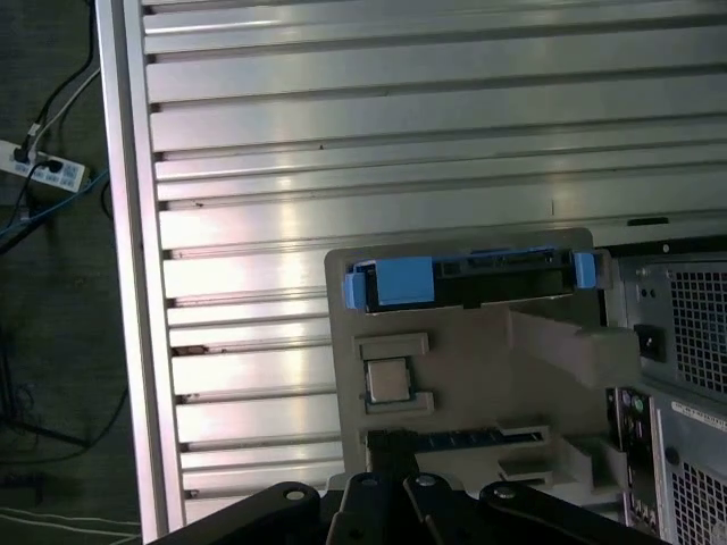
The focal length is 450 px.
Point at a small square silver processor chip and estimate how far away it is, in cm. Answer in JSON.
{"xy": [387, 377], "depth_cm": 35.4}
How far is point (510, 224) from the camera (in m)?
0.369
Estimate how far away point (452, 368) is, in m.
0.362
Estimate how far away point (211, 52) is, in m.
0.367
